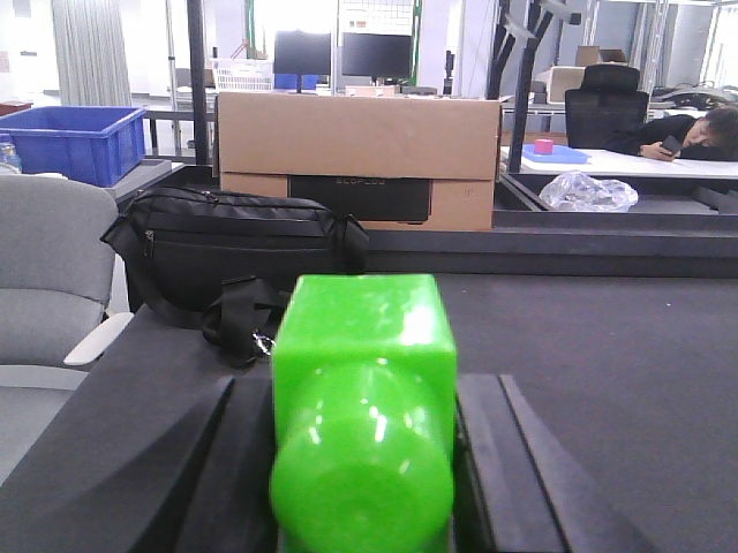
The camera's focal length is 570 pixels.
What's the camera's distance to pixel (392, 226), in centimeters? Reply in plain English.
The distance from the camera to pixel (392, 226) comes out to 94.2 cm.
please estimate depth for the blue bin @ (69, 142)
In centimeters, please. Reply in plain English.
In this image, the depth of the blue bin @ (69, 142) is roughly 139.8 cm.
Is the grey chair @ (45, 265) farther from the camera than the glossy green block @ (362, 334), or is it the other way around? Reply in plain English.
Checking the grey chair @ (45, 265) against the glossy green block @ (362, 334), the farther from the camera turns out to be the grey chair.
